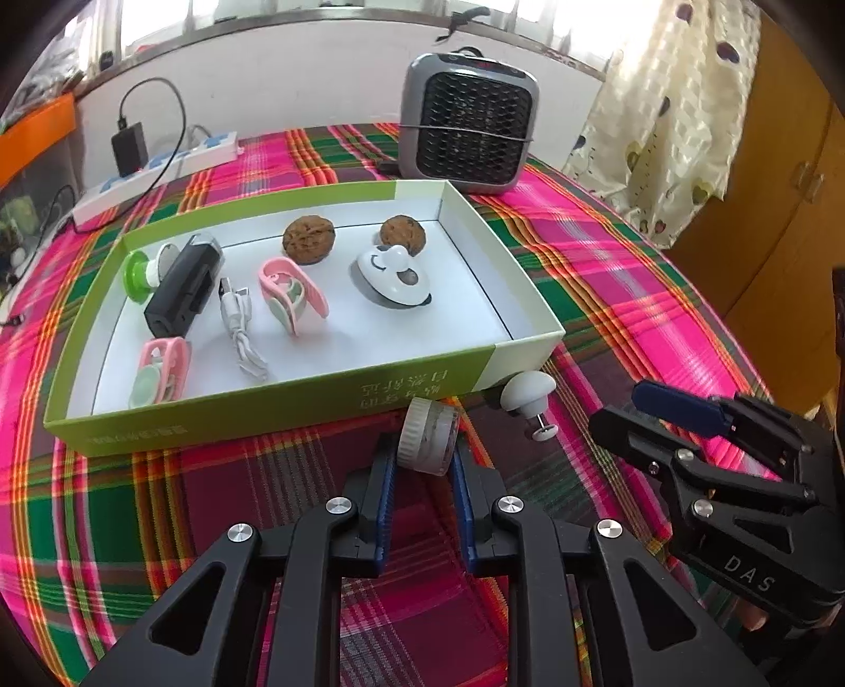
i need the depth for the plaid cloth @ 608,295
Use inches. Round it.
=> Approximately 8 inches.
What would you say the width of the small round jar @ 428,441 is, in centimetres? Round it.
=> It measures about 2 centimetres.
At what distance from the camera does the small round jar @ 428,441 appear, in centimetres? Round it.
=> About 11 centimetres.
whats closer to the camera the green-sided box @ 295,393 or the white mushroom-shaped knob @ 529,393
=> The green-sided box is closer.
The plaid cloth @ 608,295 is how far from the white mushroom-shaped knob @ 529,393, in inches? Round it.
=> Roughly 6 inches.
